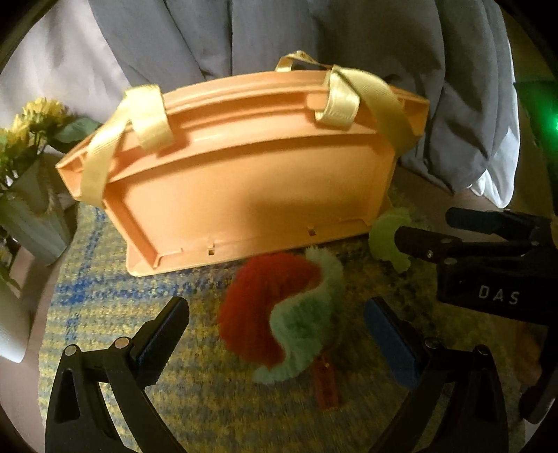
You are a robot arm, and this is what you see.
- Where along the depth axis is the fuzzy red-and-green plush at column 279, row 313, counting from the camera in inches? Leave out the unit.
= 3.5
- Where along the depth axis is the yellow-and-blue woven mat at column 104, row 313, counting from the camera in inches? Leave out the unit.
= 6.2
- Where along the depth axis is the surface at column 253, row 81, counting from the camera in inches? Leave out the unit.
= 8.6
- Where along the depth axis is the surface at column 262, row 112, counting from the camera in inches? Leave out the unit.
= 4.3
- Where along the depth axis is the surface at column 298, row 387, counting from the camera in inches? Leave out the unit.
= 4.7
- Where along the depth axis is the surface at column 264, row 349, counting from the camera in inches? Leave out the unit.
= 4.0
- Compute the norm of the vector from the yellow-and-blue woven mat at column 104, row 313 to the surface at column 264, row 349. Measure in inches. Leave out the unit.
= 7.1
- Taking depth into account, what's the distance between the surface at column 336, row 216 and the fuzzy red-and-green plush at column 279, row 313 in inches? Leave out the unit.
= 5.2
